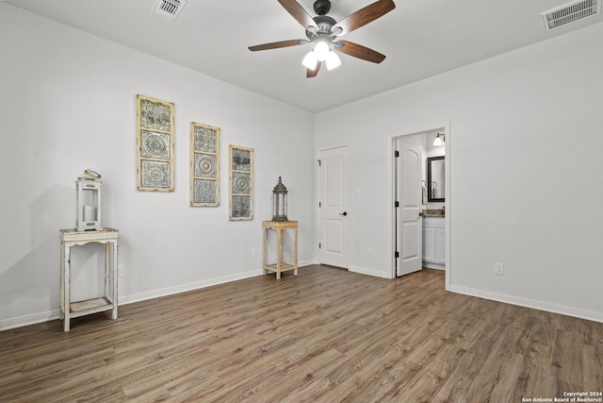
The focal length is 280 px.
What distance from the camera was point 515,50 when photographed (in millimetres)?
3072

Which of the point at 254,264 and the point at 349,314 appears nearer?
the point at 349,314

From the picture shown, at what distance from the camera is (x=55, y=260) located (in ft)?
8.61

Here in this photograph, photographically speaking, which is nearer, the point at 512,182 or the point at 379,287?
the point at 512,182

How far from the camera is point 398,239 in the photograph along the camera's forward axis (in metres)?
4.22

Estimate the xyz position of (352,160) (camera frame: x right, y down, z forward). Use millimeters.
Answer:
(844, -666, 4645)

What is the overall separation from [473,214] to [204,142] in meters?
3.45

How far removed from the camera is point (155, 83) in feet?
10.8

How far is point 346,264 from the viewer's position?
4695 millimetres

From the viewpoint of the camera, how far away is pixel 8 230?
2.43 metres

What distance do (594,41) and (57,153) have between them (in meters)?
5.16

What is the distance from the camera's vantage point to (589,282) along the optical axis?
2.66m

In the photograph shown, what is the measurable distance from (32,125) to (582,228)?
519 centimetres

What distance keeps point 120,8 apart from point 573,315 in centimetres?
503

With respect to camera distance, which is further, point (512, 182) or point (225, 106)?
point (225, 106)

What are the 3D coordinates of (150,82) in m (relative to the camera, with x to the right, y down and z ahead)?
(-1.73, -1.36, 3.24)

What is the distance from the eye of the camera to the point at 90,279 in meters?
2.83

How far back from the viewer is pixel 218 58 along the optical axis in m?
3.30

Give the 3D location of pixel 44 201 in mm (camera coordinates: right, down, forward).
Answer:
(-2344, 0, 2580)

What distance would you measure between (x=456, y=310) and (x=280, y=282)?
6.92 feet

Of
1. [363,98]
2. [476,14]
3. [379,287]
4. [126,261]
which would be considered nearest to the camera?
[476,14]

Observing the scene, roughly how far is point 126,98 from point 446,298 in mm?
4194

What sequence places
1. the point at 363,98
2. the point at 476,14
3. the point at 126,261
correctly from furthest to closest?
the point at 363,98, the point at 126,261, the point at 476,14
